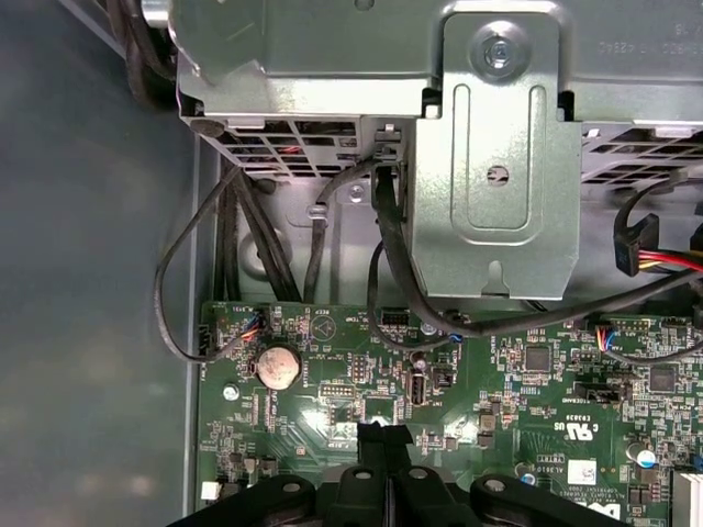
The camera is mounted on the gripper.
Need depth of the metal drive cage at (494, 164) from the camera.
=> 12.6 cm
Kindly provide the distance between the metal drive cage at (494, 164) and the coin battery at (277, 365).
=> 13.3 cm
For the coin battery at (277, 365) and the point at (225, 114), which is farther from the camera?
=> the coin battery at (277, 365)
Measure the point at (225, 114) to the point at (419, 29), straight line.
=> 6.3 cm
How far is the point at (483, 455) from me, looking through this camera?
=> 20.5 cm
